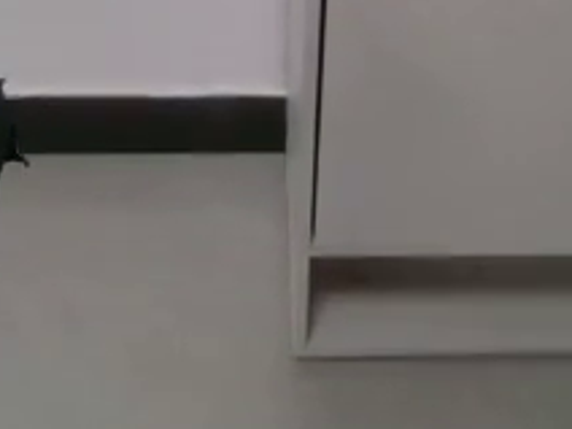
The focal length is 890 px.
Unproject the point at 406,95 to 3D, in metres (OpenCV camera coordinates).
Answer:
(0.067, -0.068, 0.500)

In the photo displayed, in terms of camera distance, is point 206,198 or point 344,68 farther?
point 206,198

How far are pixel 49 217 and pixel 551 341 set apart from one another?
0.432 metres

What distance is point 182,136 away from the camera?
0.812 meters

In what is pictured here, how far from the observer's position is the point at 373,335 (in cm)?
68.9

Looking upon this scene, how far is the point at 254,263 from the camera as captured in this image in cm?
74.6

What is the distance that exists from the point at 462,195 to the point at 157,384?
0.893 feet

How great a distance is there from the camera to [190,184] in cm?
79.9

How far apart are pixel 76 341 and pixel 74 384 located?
0.038 m

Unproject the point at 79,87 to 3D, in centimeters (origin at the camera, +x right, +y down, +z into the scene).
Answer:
(-18.7, -11.4, 77.7)

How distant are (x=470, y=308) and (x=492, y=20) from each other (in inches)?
11.72

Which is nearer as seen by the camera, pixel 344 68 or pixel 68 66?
pixel 344 68

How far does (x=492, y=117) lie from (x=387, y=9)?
10.3 centimetres

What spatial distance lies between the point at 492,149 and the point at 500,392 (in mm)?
226

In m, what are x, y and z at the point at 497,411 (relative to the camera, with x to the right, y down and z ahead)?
(0.155, 0.145, 0.664)

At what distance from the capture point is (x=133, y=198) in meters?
0.787

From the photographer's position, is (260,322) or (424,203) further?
(260,322)

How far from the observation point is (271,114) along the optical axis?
80.0cm

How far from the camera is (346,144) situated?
0.524 meters

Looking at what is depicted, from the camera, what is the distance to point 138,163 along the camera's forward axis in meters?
0.815

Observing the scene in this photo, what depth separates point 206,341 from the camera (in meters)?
0.695
